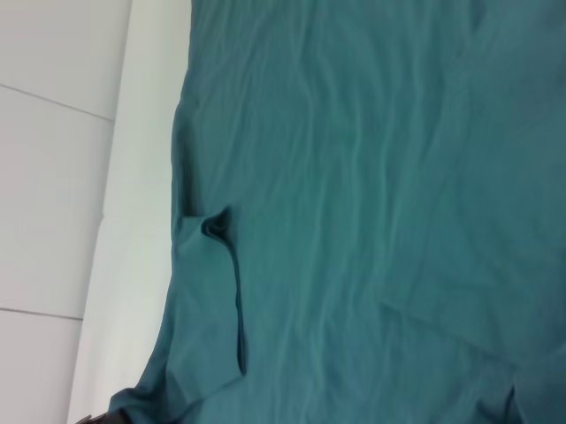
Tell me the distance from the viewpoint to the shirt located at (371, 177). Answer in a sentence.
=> The shirt located at (371, 177) is at a depth of 33.6 cm.
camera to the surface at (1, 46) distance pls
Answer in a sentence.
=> The surface at (1, 46) appears at a camera distance of 97.1 cm.
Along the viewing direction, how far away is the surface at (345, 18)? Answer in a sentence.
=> The camera is separated from the surface at (345, 18) by 40.7 cm.
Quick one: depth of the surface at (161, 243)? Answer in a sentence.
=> The distance from the camera to the surface at (161, 243) comes out to 65.8 cm.
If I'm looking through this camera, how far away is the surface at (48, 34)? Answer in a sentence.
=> In camera coordinates, the surface at (48, 34) has a depth of 102.8 cm.
